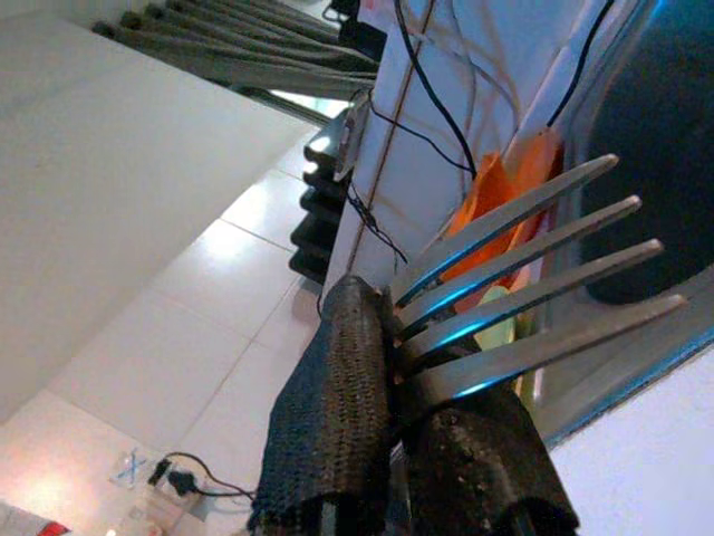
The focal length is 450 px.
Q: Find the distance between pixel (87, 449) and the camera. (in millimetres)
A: It's about 798 mm away.
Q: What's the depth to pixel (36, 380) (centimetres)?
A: About 85.4 cm from the camera.
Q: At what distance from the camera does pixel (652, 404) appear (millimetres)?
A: Roughly 158 mm from the viewpoint.
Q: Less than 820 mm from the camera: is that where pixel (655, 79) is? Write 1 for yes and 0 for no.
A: 1
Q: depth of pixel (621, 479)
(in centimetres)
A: 15.7 cm or so.
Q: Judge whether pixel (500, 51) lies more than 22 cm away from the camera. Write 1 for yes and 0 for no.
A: 1
